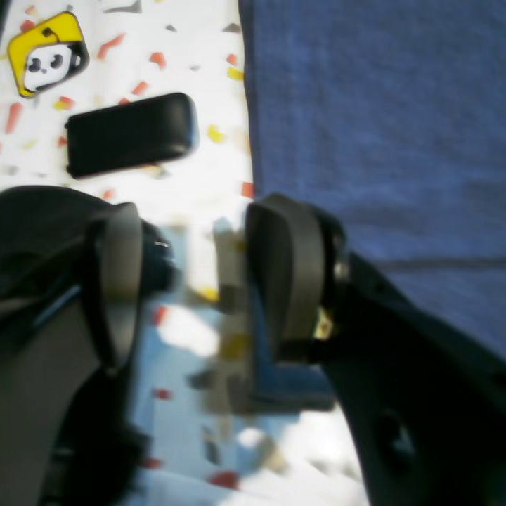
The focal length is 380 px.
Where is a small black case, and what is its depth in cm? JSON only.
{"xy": [131, 133], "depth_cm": 20.6}
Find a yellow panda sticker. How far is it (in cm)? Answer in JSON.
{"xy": [46, 53], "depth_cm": 23.9}
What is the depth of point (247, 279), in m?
0.178
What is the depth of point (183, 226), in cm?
19.2
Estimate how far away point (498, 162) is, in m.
0.161
